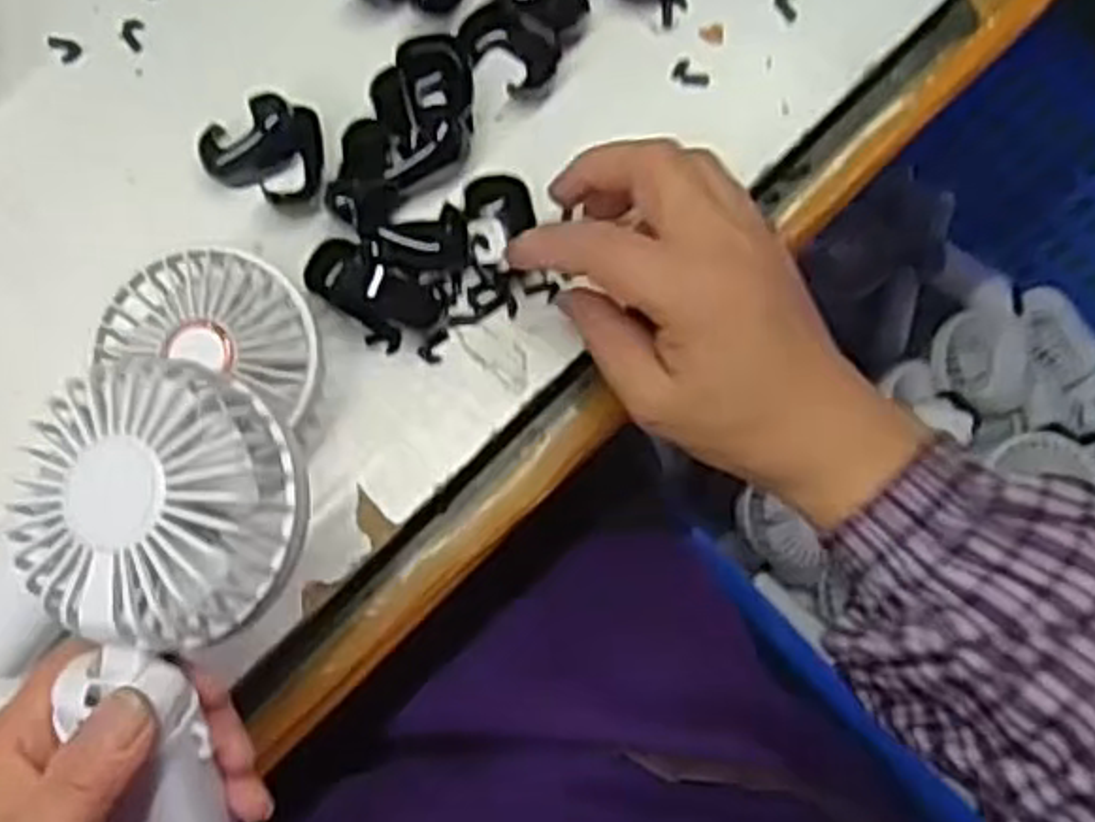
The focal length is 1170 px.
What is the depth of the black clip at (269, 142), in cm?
47.5
